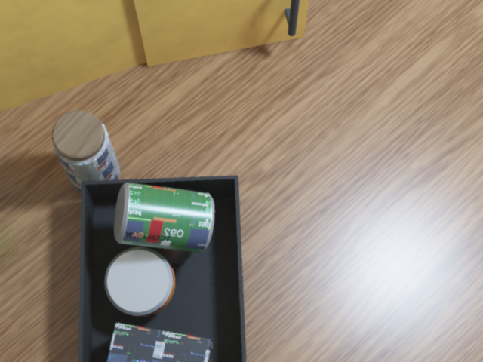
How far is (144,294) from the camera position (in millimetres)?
1125

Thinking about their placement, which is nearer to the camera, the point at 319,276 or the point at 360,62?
the point at 319,276

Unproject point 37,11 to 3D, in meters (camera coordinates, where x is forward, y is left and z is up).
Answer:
(1.084, 0.242, 0.201)

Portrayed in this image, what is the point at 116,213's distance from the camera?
112.3 cm

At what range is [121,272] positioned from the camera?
1.132 meters

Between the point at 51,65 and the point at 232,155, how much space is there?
0.270 m

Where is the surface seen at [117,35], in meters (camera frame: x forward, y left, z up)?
(1.202, 0.163, 0.192)

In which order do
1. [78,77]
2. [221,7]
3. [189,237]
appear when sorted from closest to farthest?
[189,237] → [221,7] → [78,77]

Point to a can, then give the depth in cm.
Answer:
(164, 217), 108.1 cm

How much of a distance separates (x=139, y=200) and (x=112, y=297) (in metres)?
0.136

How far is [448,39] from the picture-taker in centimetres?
131.4

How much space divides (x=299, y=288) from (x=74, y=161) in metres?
0.333

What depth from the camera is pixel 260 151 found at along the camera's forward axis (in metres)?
1.257

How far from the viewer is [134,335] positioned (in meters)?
1.098

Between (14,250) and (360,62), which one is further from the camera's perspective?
(360,62)

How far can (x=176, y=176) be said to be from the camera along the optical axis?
49.01 inches

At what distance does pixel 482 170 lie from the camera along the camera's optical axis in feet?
4.095

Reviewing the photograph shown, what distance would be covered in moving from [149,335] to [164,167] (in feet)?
0.831
